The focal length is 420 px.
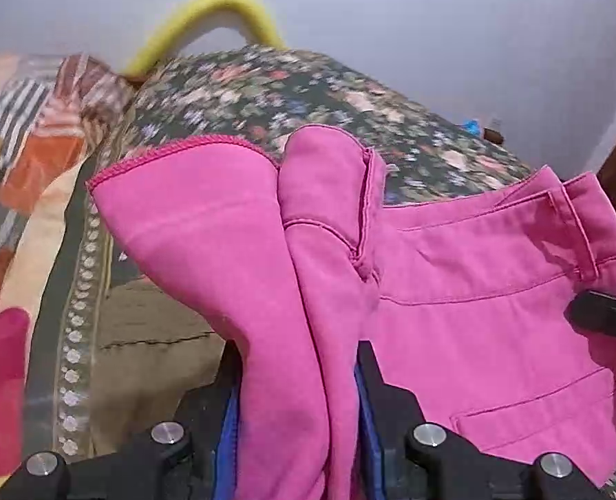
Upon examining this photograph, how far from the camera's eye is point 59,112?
0.625 m

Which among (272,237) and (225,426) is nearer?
(225,426)

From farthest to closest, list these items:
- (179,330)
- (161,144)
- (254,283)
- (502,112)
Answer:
1. (502,112)
2. (161,144)
3. (179,330)
4. (254,283)

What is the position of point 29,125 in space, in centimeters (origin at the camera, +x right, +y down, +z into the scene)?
(-47.0, -21.1, 58.1)

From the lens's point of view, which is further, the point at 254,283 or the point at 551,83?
the point at 551,83

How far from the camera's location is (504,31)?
140.9 centimetres

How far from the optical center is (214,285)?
0.330ft

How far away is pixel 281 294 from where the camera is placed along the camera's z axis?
0.104 meters

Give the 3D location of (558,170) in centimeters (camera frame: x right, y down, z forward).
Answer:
(143.3, -45.3, 208.4)

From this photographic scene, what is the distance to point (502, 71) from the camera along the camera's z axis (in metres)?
1.554

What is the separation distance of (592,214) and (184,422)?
0.614 ft

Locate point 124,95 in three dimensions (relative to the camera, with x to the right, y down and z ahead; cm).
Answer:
(-34.3, -28.9, 70.2)

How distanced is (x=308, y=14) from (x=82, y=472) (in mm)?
1456

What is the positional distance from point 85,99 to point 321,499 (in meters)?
0.781

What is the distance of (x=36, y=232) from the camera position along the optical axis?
0.398 m

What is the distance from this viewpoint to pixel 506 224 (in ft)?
0.591

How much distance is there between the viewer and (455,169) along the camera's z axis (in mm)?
581

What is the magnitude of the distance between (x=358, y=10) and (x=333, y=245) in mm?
1429

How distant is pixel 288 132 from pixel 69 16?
107.2 centimetres

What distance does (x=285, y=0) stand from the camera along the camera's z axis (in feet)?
3.952

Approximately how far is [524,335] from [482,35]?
1.651 m

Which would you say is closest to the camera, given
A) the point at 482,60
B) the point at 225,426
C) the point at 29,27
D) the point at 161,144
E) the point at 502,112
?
the point at 225,426

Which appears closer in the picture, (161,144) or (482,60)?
(161,144)
